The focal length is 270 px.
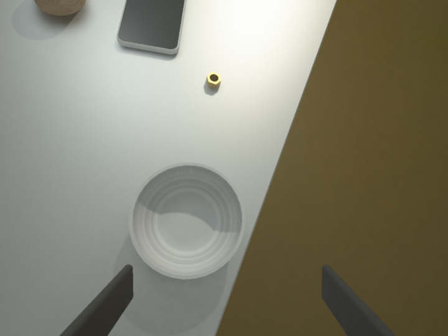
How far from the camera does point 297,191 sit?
125.0 cm

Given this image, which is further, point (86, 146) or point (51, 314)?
point (86, 146)

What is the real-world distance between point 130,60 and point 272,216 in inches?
39.24

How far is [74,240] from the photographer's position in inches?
9.89

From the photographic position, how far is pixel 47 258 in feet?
0.797

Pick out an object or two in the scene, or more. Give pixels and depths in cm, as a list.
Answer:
- phone (152, 25): 33.2 cm
- bowl (187, 220): 27.0 cm
- nut (214, 76): 32.9 cm

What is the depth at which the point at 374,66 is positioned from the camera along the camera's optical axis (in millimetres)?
1580

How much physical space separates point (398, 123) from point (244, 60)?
1.475 metres

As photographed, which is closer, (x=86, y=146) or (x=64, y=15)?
(x=86, y=146)

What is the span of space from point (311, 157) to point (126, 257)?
3.924 ft

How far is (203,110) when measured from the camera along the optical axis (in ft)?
1.039

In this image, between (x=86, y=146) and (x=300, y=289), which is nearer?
(x=86, y=146)

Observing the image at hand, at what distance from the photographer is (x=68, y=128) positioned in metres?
0.283

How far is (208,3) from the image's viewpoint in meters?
0.369

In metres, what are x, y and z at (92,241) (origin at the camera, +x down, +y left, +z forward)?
(0.070, 0.125, 0.254)

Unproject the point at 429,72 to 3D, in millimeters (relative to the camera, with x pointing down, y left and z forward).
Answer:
(-590, -1270, 1642)

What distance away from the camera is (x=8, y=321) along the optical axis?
22.4cm

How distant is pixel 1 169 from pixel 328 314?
122.9 centimetres
